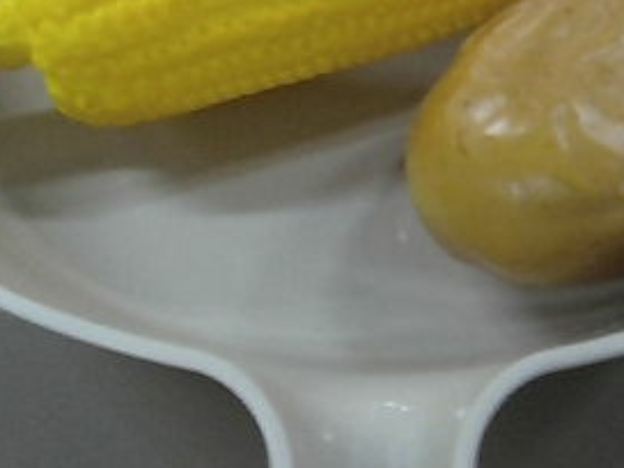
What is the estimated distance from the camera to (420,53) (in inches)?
9.22

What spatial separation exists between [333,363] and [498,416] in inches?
1.39

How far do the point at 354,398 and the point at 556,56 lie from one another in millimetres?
68

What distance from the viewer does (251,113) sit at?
0.232m

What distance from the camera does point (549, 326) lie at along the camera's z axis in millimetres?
215

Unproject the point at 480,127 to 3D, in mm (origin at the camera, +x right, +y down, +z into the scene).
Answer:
(29, -18, 182)

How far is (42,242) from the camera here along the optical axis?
0.226 m

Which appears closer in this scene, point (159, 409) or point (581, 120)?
point (581, 120)

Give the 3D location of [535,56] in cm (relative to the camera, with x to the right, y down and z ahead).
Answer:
(3.8, -3.0, 18.3)

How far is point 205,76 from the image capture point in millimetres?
205

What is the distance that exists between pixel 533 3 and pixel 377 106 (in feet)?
0.162

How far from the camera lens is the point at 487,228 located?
0.188 meters

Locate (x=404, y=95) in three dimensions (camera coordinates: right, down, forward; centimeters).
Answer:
(2.0, -3.0, 23.1)

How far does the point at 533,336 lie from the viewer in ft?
0.705

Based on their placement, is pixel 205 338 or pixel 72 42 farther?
pixel 205 338

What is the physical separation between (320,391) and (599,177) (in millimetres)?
60

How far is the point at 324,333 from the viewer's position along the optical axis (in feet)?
0.717

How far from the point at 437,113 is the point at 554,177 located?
0.024 metres

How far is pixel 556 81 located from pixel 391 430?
2.56 inches

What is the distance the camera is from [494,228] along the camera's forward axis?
18.7 cm

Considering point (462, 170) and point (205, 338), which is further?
point (205, 338)
